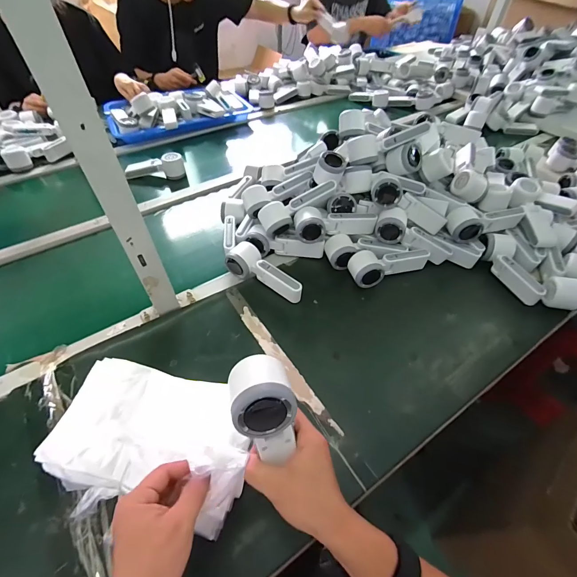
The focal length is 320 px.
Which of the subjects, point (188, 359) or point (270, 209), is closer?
point (188, 359)

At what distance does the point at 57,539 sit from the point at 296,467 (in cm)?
31.6

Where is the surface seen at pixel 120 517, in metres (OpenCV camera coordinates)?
(-0.148, 0.202, 0.285)

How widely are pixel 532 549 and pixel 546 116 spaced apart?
3.981 ft

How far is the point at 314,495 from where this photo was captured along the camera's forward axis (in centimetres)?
30.5

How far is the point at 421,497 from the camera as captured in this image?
100.0 cm

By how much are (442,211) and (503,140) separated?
67.9 cm

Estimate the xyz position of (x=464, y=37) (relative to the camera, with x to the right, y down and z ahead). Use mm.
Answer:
(848, -1208, 1555)

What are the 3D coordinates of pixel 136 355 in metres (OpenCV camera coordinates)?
(-0.243, 0.108, 0.518)

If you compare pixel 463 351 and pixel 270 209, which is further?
pixel 270 209

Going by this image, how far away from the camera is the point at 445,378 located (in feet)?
1.693

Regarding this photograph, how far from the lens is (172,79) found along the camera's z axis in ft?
4.258

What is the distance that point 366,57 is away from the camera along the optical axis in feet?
4.335

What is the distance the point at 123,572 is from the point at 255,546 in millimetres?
164

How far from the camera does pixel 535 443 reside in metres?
0.845

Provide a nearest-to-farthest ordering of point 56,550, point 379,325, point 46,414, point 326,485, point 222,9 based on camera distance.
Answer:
point 326,485
point 56,550
point 46,414
point 379,325
point 222,9

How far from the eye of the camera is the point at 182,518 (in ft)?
0.940

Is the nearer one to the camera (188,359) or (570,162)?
(188,359)

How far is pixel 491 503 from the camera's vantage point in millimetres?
789

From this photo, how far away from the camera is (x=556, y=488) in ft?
1.936

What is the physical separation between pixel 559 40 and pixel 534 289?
120.9 centimetres

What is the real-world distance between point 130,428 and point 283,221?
438 millimetres

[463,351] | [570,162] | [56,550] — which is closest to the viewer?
[56,550]
